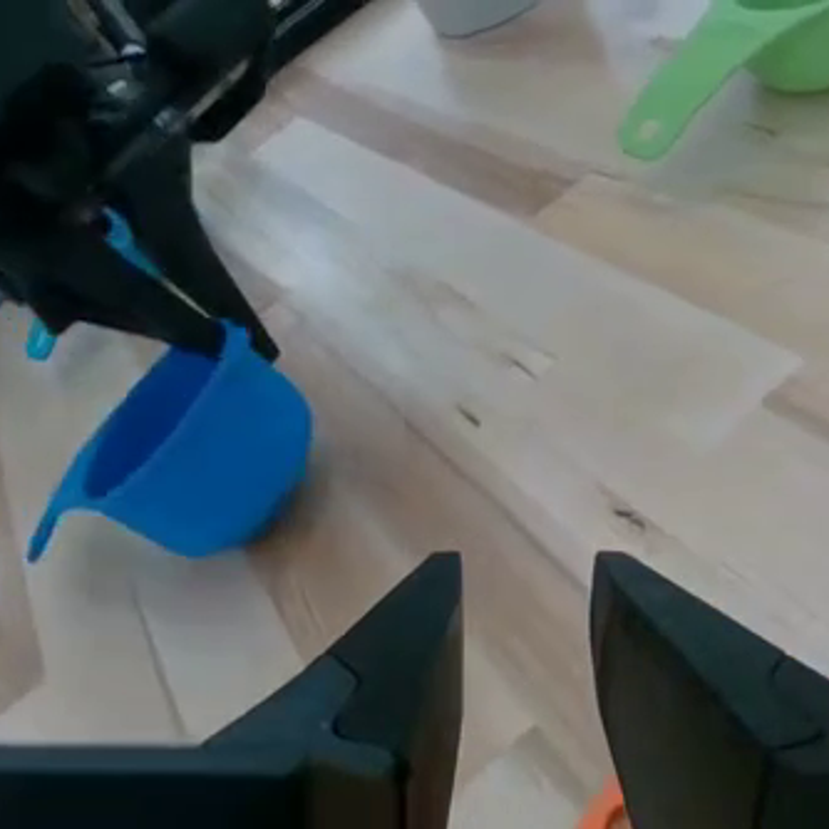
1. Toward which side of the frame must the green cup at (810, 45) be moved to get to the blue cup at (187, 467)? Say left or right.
Left
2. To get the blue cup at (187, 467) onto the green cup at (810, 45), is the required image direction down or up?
Up
